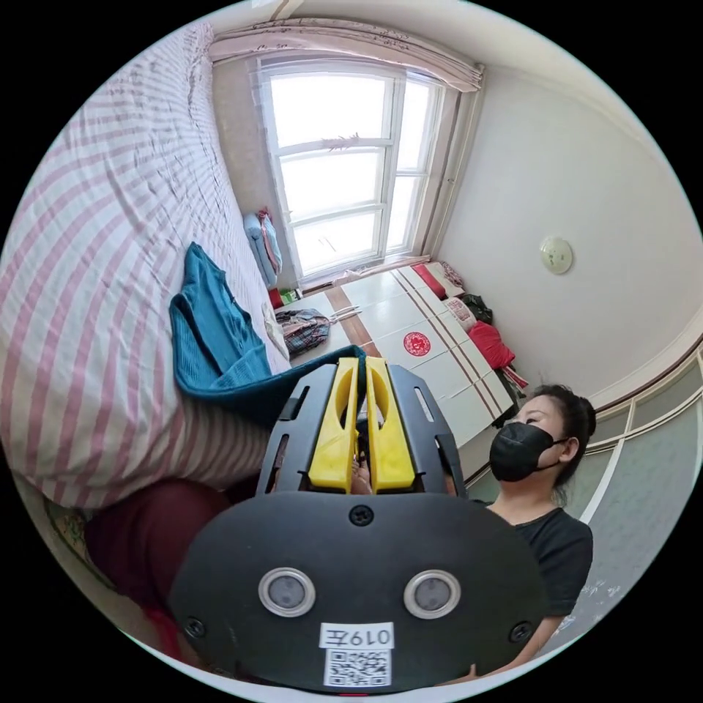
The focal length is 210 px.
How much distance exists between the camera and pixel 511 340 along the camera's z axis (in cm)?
299.2

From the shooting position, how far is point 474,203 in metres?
2.576

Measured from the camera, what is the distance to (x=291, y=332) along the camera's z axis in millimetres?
2672

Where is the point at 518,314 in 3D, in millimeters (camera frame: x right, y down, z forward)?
(2662, -657, 2673)

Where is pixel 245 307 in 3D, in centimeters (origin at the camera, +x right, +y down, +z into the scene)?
(-60.3, -26.2, 103.6)

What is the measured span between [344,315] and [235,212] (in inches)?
83.74

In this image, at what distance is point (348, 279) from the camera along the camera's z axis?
144.28 inches

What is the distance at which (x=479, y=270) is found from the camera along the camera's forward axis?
3.163 m

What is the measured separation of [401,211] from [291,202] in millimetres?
2131

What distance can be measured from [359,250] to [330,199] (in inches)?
51.88

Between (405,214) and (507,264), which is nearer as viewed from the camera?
(507,264)

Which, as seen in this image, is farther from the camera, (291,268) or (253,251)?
(291,268)

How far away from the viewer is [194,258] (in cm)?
42.6

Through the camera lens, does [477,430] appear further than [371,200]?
No

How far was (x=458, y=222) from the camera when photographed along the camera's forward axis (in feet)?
10.260

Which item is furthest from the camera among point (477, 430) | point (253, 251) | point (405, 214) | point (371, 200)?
point (405, 214)

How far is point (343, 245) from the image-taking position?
142.31 inches

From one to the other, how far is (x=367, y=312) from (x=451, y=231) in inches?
96.50

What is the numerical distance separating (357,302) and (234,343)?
2.912 metres

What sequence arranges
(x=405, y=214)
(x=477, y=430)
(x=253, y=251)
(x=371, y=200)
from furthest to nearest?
1. (x=405, y=214)
2. (x=371, y=200)
3. (x=477, y=430)
4. (x=253, y=251)

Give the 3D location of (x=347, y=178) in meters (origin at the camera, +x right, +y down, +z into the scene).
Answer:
(-0.106, -2.721, 2.490)

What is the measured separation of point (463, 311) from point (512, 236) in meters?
1.500

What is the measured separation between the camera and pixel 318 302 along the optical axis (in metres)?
3.369
